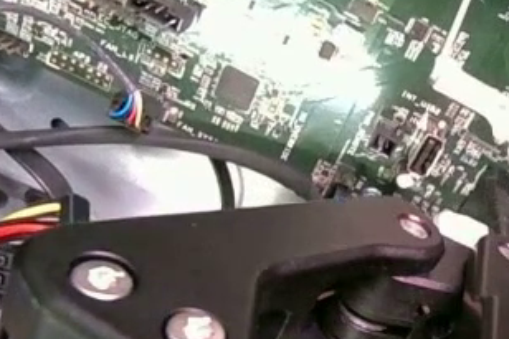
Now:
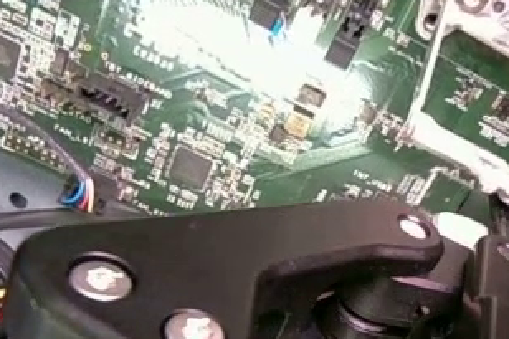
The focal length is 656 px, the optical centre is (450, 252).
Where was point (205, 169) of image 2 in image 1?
[252, 89]
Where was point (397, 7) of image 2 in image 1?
out of view
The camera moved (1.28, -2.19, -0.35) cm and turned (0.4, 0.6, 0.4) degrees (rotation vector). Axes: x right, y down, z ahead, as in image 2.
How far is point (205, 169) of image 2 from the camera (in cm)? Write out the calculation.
Same point in image 1: (252, 89)
Lens distortion: small
Corrected for the turn = (252, 89) rotated by (-0.4, -0.6, -0.4) degrees = (244, 95)
Parallax in y = 95 - 169 = -74 px
Pixels from centre = 95 - 252 = -157 px
Depth = (focal length · move down - pixels from centre · move ahead) / parallax = (656 · (-2.19) - (-157) · (-0.35)) / (-74) = (-1436.64 - 54.95) / (-74) = -1491.59 / (-74) = 20.2 cm
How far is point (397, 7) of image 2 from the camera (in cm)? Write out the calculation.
Same point in image 1: out of view, so can't triangulate
Depth ≈ 17.7 cm
